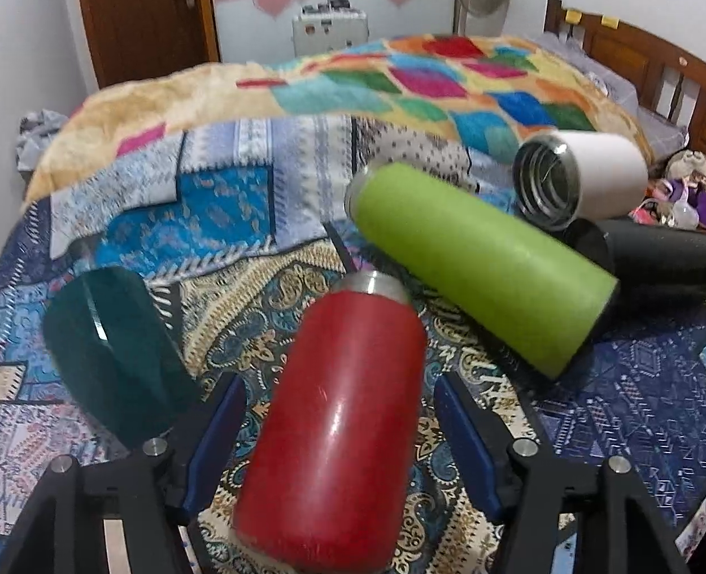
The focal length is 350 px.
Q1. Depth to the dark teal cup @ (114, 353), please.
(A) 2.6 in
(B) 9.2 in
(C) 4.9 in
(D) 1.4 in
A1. (C) 4.9 in

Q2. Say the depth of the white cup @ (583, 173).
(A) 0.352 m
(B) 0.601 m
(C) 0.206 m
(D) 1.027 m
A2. (C) 0.206 m

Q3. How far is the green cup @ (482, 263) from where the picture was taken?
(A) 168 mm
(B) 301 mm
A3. (A) 168 mm

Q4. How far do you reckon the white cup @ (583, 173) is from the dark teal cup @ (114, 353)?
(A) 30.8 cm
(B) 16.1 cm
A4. (A) 30.8 cm

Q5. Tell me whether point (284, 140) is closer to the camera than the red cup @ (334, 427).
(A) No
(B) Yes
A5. (A) No

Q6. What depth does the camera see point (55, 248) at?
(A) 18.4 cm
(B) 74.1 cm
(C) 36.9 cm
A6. (C) 36.9 cm

